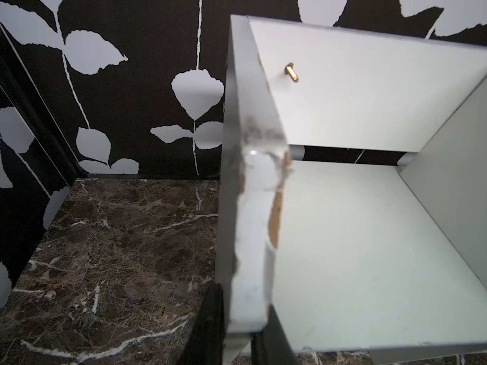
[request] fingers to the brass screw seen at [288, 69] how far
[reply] roughly 130 millimetres
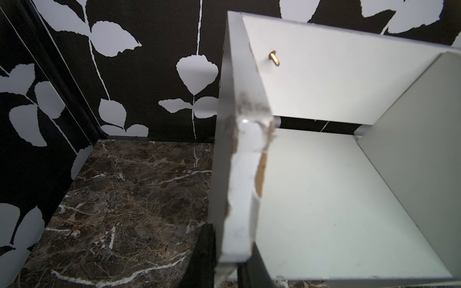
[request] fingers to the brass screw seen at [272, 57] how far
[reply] roughly 129 millimetres
